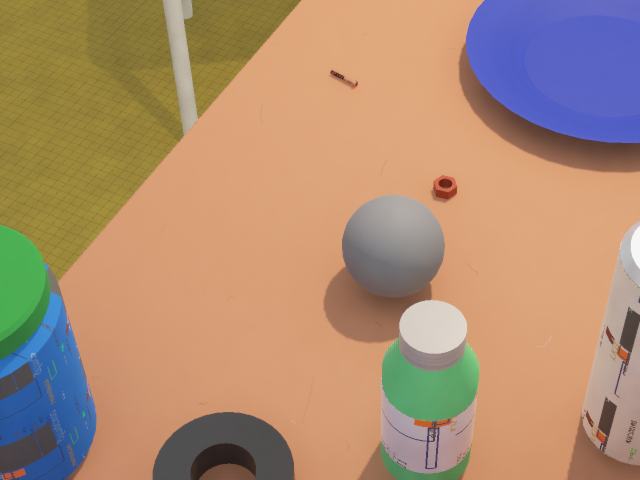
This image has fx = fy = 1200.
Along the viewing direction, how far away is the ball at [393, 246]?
Close to 63.4 cm.
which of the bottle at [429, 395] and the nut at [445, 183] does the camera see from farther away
It would be the nut.
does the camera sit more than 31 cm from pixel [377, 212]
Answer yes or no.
yes
